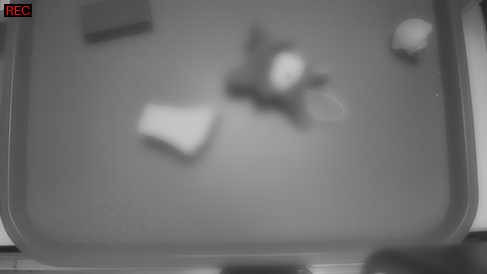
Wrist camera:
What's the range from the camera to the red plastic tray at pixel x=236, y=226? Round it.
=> 29 cm
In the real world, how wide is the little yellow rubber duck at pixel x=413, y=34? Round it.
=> 3 cm
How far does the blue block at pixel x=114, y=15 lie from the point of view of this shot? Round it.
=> 29 cm
